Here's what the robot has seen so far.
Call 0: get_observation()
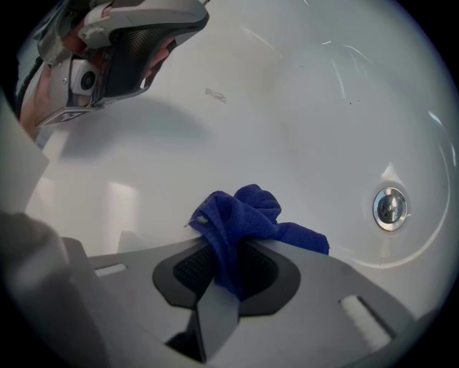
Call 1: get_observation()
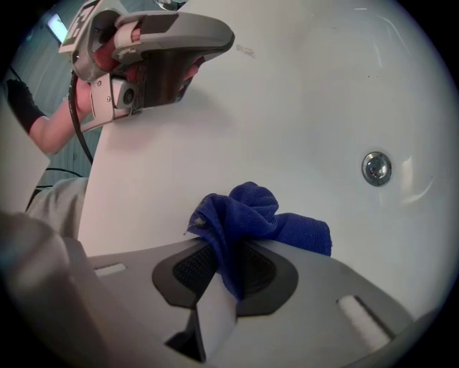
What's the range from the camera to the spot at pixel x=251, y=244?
approx. 8.4 cm
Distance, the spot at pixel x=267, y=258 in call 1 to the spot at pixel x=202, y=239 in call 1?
approx. 5.7 cm
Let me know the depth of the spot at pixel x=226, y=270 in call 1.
approx. 9.4 cm
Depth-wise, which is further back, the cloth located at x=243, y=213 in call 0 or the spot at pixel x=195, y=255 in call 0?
the cloth located at x=243, y=213 in call 0
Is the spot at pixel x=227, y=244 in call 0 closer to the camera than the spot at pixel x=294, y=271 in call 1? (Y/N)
N
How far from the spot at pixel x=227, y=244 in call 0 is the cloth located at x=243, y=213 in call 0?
approx. 3.4 cm
